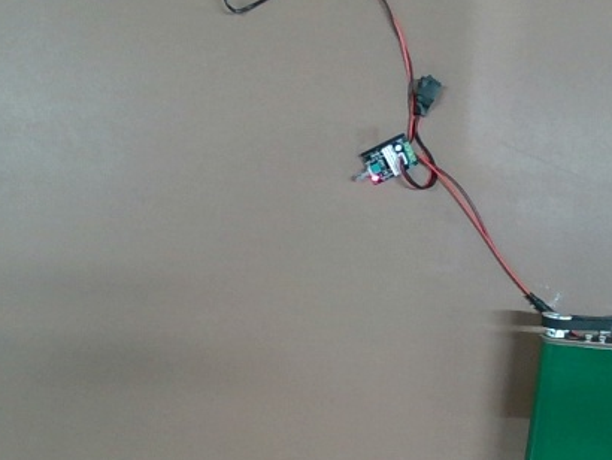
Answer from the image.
Operator: What's the range from the camera to the spot at (378, 333) in inches?
Robot: 23.8 inches
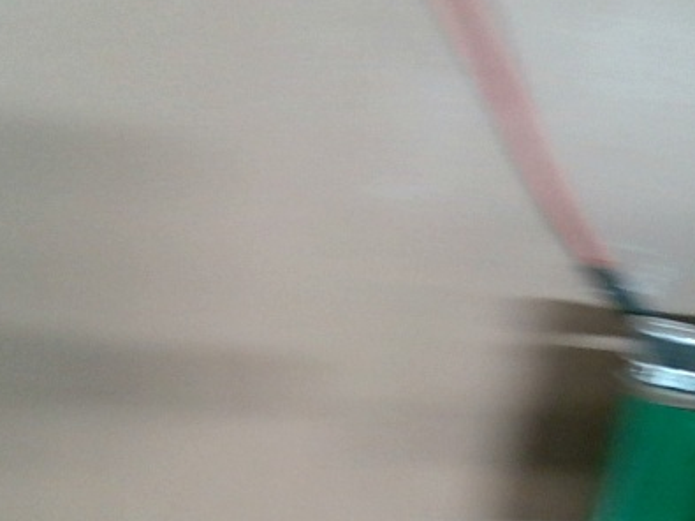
Operator: What's the range from the camera to the spot at (514, 456) in inches?
Robot: 12.8 inches
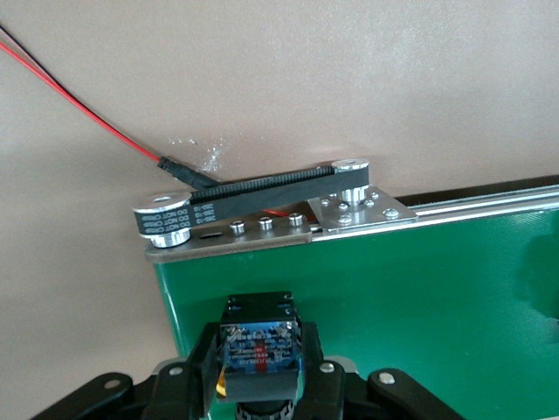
Operator: What's the range from the camera to the spot at (509, 295) in inches?
Robot: 7.4 inches
